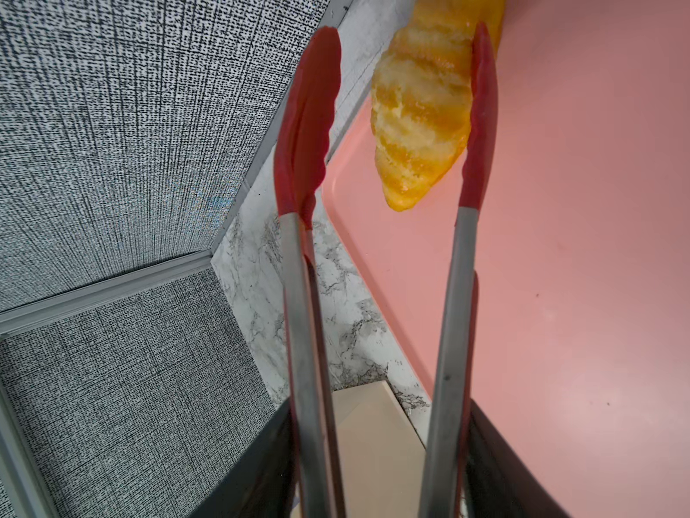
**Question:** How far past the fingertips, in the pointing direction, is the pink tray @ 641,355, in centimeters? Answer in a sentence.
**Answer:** For the fingertips to be even with the pink tray @ 641,355, the arm must advance 5.1 centimeters.

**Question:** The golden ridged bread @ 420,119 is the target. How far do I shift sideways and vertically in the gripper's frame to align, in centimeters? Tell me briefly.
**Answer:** Go 2.1 centimeters to the right and 7.7 centimeters up.

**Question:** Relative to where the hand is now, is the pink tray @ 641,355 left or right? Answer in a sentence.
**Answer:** To bring the tool in line with the pink tray @ 641,355, nudge it right.

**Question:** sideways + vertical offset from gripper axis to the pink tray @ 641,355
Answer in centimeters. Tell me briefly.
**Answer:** Go 14.1 centimeters to the right and 2.9 centimeters down.

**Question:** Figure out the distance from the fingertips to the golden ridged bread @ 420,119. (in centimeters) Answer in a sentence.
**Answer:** The straight-line distance between the gripper tips and the golden ridged bread @ 420,119 is 11.9 centimeters.

